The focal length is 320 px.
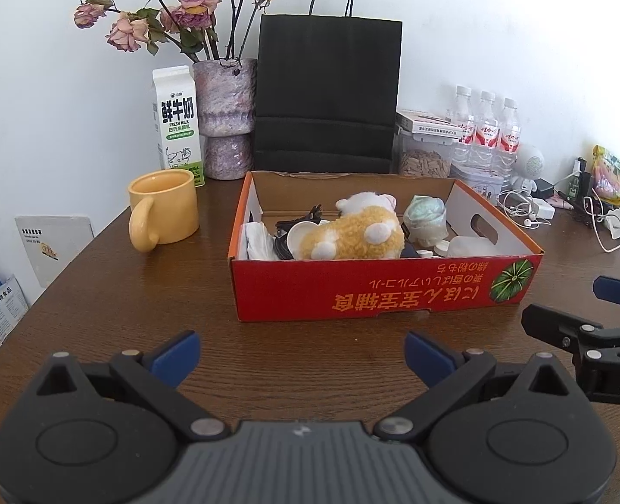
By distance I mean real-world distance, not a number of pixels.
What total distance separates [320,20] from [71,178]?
0.801 m

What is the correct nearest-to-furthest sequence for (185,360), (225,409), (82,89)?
(185,360)
(225,409)
(82,89)

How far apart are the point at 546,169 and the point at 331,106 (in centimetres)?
59.2

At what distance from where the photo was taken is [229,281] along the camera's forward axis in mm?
349

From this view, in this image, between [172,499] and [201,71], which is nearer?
[172,499]

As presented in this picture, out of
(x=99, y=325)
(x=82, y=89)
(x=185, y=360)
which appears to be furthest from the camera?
(x=82, y=89)

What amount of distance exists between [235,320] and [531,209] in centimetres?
61.2

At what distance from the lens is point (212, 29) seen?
440 millimetres

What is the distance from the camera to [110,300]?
12.03 inches

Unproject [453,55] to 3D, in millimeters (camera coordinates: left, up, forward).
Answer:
(-313, 423, 551)

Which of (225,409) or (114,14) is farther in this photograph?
(114,14)

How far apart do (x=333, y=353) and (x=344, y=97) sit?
0.449 m

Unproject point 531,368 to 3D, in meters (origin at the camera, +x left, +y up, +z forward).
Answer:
(-0.065, -0.034, 0.074)

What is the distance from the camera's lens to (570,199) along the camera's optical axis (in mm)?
640

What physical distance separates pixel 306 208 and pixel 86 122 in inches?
26.72

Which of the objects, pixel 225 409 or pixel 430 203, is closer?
pixel 225 409

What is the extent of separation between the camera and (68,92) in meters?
0.610

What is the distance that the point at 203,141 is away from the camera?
1.991 ft

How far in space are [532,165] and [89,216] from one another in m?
1.207

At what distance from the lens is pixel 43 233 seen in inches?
33.28

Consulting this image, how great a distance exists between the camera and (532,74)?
0.539 meters

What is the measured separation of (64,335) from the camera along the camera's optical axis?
25.2cm

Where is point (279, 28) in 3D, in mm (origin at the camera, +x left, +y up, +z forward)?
(52, 400, 472)
